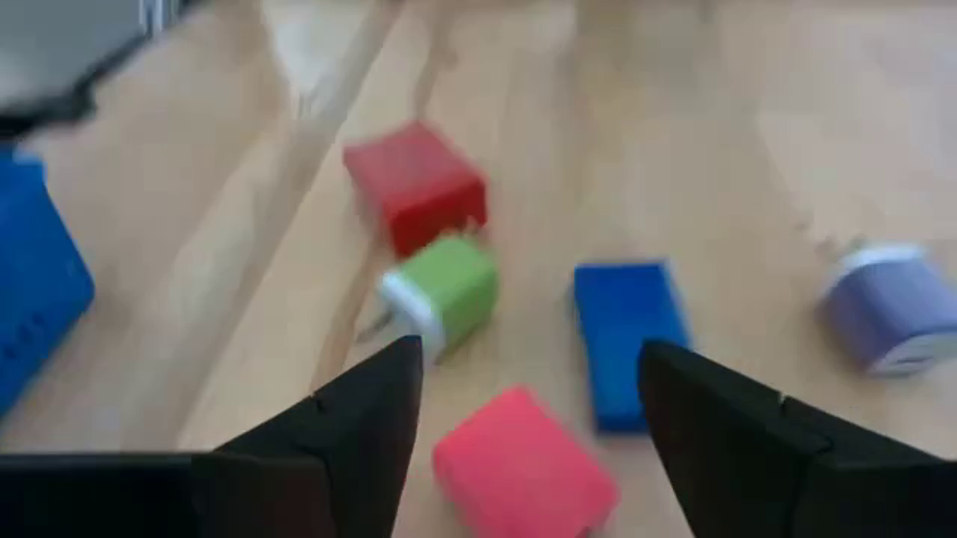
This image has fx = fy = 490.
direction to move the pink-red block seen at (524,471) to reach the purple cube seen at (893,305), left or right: right
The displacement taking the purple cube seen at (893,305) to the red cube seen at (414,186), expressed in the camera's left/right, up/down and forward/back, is 0.160 m left, 0.047 m up and 0.048 m forward.
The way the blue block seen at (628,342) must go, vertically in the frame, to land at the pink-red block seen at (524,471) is down.
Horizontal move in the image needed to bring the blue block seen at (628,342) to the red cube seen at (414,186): left.
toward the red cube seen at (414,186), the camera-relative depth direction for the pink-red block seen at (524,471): farther
